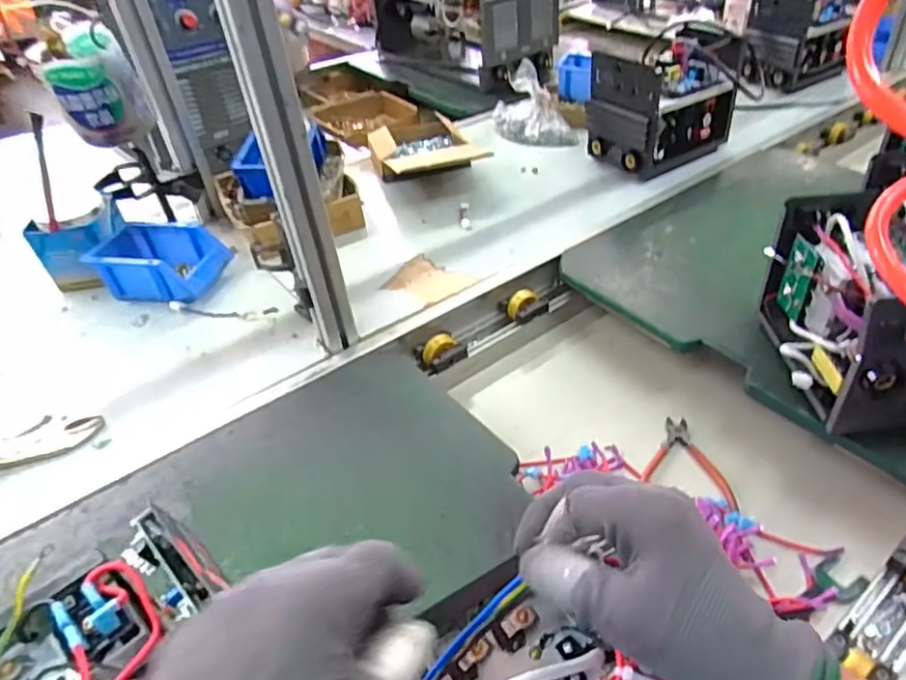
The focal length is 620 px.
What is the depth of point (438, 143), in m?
1.112
